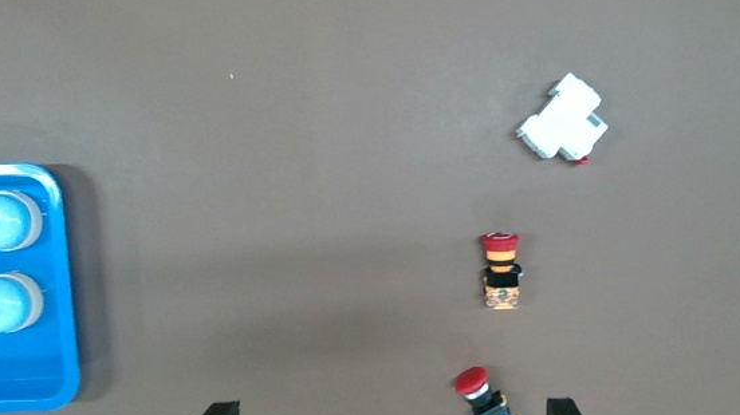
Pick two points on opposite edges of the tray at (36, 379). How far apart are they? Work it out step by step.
Physical span ≈ 26.0 cm
Edges: (38, 165), (38, 411)
Span in pixels = 411 - 165 = 246 px
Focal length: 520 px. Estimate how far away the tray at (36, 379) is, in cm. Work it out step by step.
Depth = focal length * physical span / span in pixels = 520 * 26.0 / 246 = 55.0 cm
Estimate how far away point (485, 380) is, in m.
0.55
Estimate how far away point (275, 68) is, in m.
0.54
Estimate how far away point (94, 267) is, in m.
0.56
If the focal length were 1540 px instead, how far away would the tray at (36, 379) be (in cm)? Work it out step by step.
Depth = focal length * physical span / span in pixels = 1540 * 26.0 / 246 = 162.8 cm
